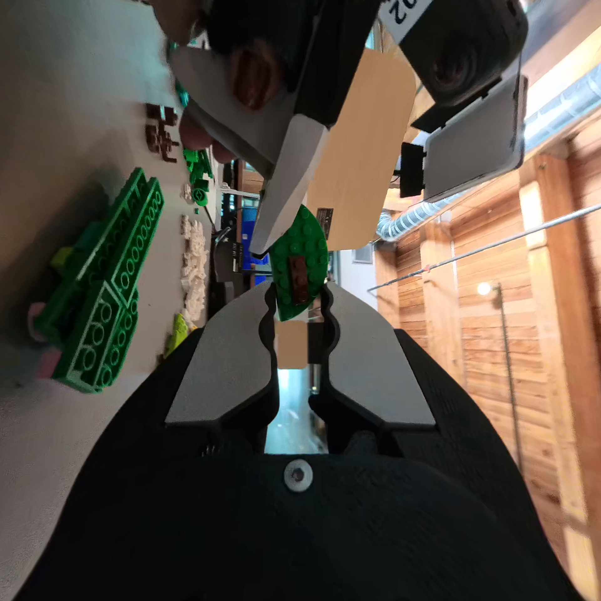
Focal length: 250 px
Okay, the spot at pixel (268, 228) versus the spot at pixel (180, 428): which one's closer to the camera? The spot at pixel (180, 428)
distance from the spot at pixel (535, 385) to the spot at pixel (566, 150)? 2.07 m
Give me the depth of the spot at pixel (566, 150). 2.14 m
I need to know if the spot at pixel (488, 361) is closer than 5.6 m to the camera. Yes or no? Yes
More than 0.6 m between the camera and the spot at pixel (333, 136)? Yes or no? No
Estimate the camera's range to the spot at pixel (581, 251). 2.03 m
